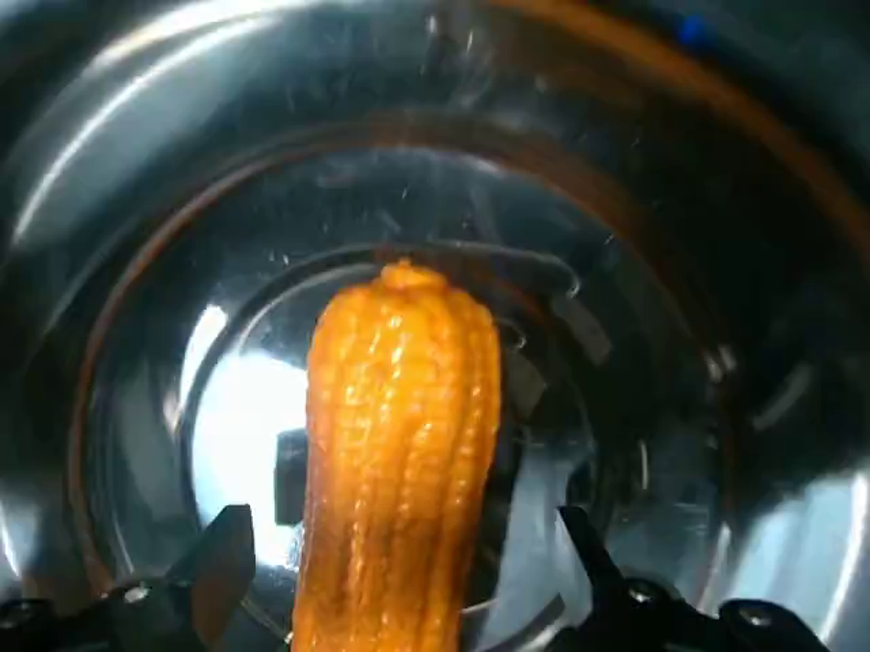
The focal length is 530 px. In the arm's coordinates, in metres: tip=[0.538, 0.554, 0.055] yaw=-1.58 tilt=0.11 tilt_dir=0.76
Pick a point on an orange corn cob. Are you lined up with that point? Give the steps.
Orange corn cob: pixel (397, 439)
Where the gripper would land: (407, 512)
Offset right in the image ≈ 0.002 m
Offset up in the image ≈ 0.029 m
Image right, in the arm's axes = (cos(yaw), sin(yaw)) = (cos(-1.58), sin(-1.58)) = (-0.009, -1.000)
Image up, in the arm's axes = (-sin(yaw), cos(yaw)) = (1.000, -0.009)
Move = offset right * image right + offset up * image up = 0.002 * (-0.009, -1.000) + 0.029 * (1.000, -0.009) = (0.029, -0.002) m
New position = tip + move = (0.538, 0.554) + (0.029, -0.002) = (0.567, 0.552) m
Distance to move = sqrt(0.029^2 + (-0.002)^2) = 0.029 m
Lined up (within 0.02 m)? 0.029 >= 0.02, so no
